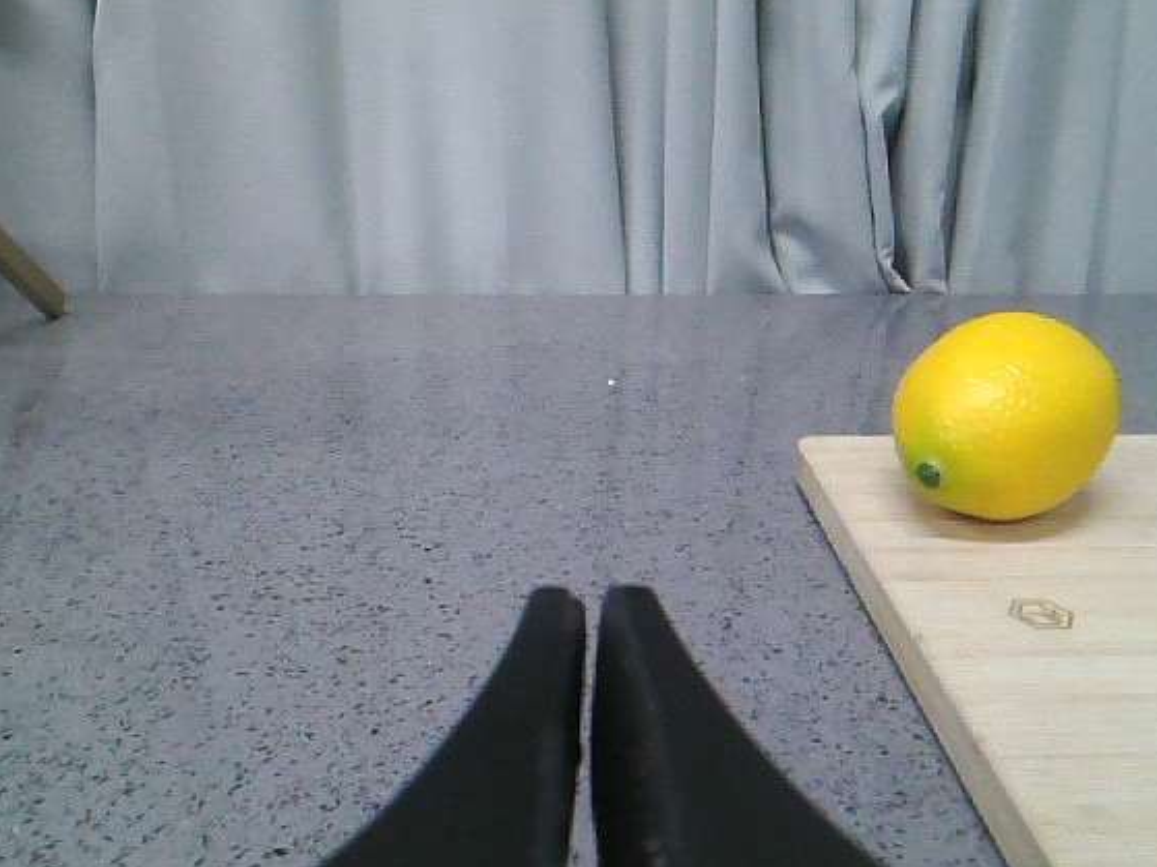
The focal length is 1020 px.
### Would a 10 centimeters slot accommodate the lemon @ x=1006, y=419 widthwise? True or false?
true

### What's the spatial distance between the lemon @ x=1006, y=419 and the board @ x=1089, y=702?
9.4 centimeters

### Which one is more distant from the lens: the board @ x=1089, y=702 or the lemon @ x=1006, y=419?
the lemon

